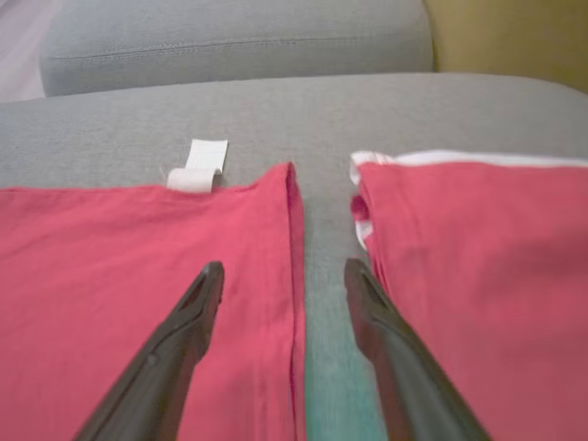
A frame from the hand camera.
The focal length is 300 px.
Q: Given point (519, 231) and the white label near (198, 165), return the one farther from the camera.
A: The more distant is the white label near (198, 165).
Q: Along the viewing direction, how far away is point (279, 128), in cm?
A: About 22.1 cm from the camera.
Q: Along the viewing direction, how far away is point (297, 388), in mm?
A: It's roughly 121 mm from the lens.
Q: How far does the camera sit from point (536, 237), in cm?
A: Looks like 11.6 cm.
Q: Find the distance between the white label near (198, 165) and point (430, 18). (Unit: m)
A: It comes to 0.410 m.
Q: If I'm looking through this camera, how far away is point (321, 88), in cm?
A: 26.5 cm.
